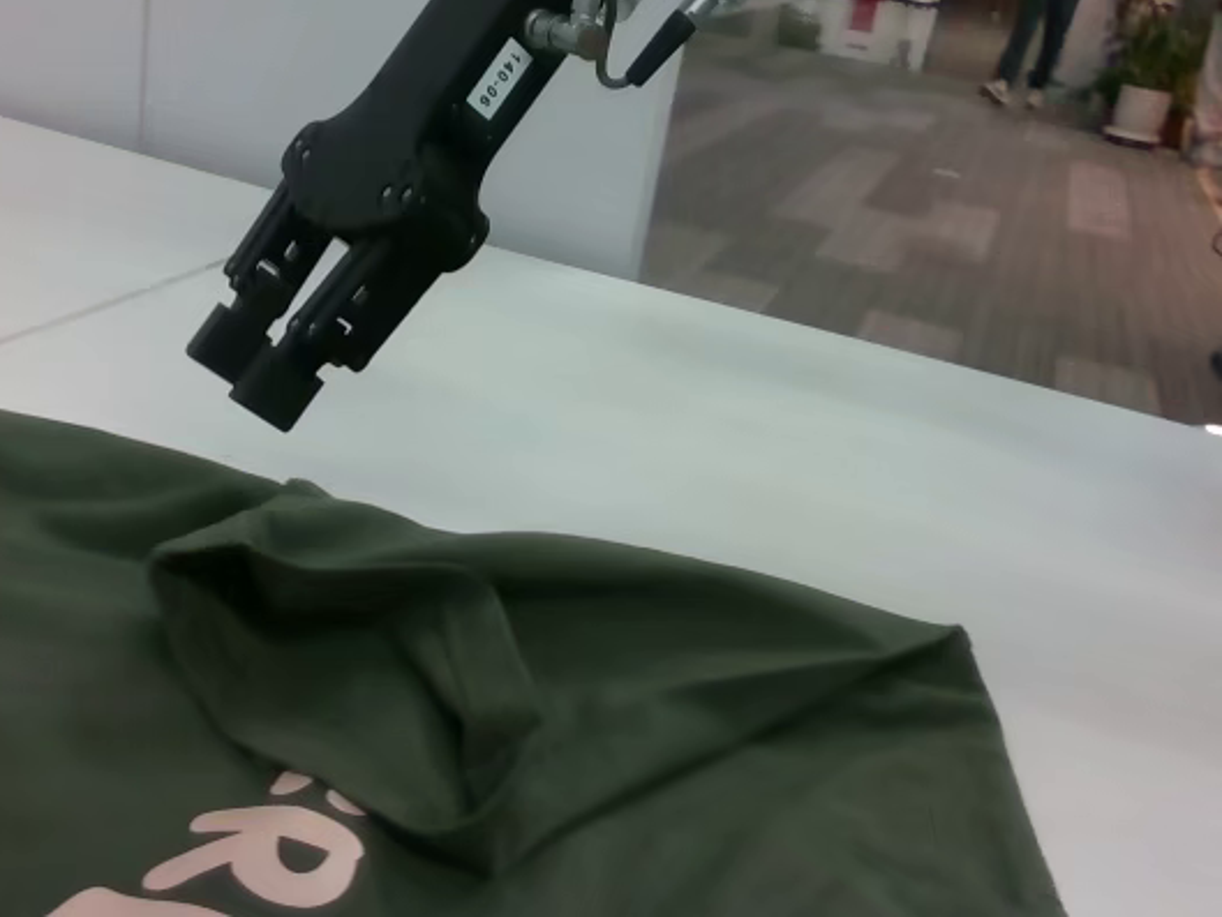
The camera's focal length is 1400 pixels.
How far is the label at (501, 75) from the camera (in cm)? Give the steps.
Real span ≈ 2.4 cm
Edges: (478, 110), (522, 47)
Span in pixels = √((522 − 478)² + (110 − 47)²) = 77 px
Distance from the camera = focal length × real span / span in pixels = 1400 × 2.4 / 77 = 43.6 cm
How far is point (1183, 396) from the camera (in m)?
3.393
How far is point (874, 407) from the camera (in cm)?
75.8
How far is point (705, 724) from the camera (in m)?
0.429
